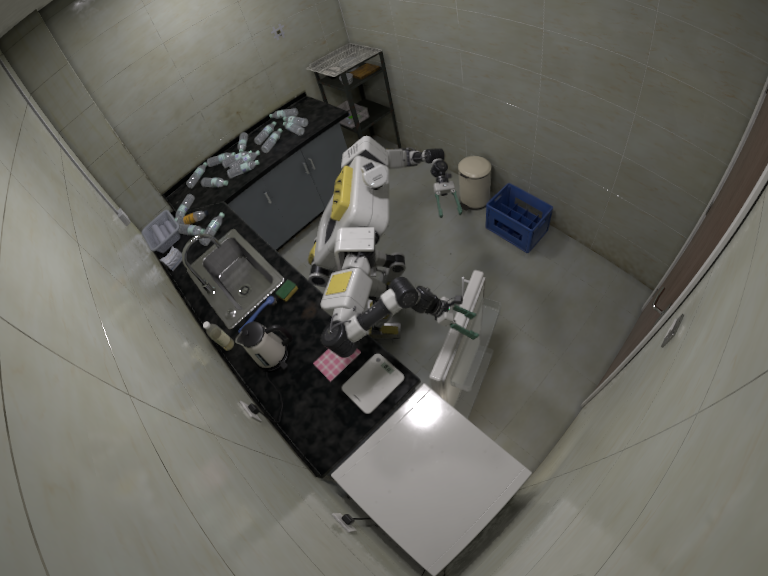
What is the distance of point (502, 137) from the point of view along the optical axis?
256.9 cm

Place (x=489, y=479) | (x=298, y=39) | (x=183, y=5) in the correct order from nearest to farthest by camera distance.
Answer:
1. (x=489, y=479)
2. (x=183, y=5)
3. (x=298, y=39)

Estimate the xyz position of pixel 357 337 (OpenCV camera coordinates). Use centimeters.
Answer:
(-8.9, 16.7, 131.5)

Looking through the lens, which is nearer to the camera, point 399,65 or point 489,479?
point 489,479

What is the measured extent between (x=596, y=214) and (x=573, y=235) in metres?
0.341

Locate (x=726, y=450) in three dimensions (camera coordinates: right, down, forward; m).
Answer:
(0.353, 0.167, 0.271)

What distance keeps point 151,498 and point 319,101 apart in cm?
306.2

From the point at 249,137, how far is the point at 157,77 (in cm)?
90.4

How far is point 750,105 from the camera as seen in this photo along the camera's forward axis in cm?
107.7

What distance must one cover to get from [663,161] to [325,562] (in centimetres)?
232.1

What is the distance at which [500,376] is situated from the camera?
230.0cm

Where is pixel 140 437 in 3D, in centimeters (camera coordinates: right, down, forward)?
(-39.0, 24.0, 51.5)

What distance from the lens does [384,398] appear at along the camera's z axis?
1532mm

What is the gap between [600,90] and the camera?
171.6 cm

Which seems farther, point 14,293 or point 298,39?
point 298,39

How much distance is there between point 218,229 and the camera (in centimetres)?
227.9

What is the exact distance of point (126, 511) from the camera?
1.113 ft

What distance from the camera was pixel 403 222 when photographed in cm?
309.1

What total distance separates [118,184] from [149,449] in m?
2.190

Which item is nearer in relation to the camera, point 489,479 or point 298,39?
point 489,479

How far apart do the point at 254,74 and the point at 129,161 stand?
1.162m

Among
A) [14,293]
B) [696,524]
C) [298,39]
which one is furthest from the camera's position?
[298,39]

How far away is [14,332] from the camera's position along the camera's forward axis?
1.190ft
